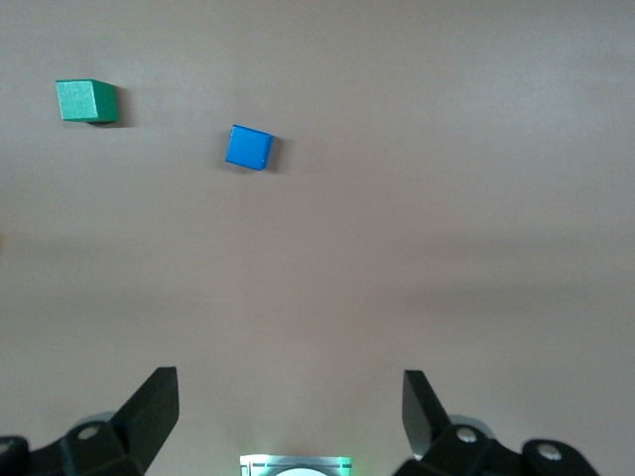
**At what distance from the camera does the spot at pixel [311, 441] appear (cm)? Use a full sentence.**
Looking through the camera, the spot at pixel [311, 441] is about 66.5 centimeters away.

**Depth estimate for the spot at pixel [571, 451], please. Measure in cm. Use a full sentence.**
From where the picture was taken, the spot at pixel [571, 451] is about 9.5 centimeters away.

**what depth is the spot at pixel [395, 80] at
Measure in cm. Use a full sentence.**
The camera sees the spot at pixel [395, 80] at a depth of 53.1 centimeters.

**How much distance separates the camera from the spot at pixel [116, 168] (cm)? Use a full sentence.**
In this image, the depth of the spot at pixel [116, 168] is roughly 56.0 centimeters.

**For this photo, is the spot at pixel [114, 17] or the spot at pixel [591, 282] closer to the camera? Use a full sentence.**
Looking at the spot at pixel [114, 17] and the spot at pixel [591, 282], the camera sits closer to the spot at pixel [114, 17].

**Range to the spot at pixel [409, 189] (cm)? Use a full sentence.**
Seen from the camera, the spot at pixel [409, 189] lies at a depth of 56.5 centimeters.

**how far the spot at pixel [591, 282] from the spot at pixel [114, 17]
Measure in cm. Use a full sentence.**
The straight-line distance between the spot at pixel [591, 282] and the spot at pixel [114, 17] is 79.9 centimeters.

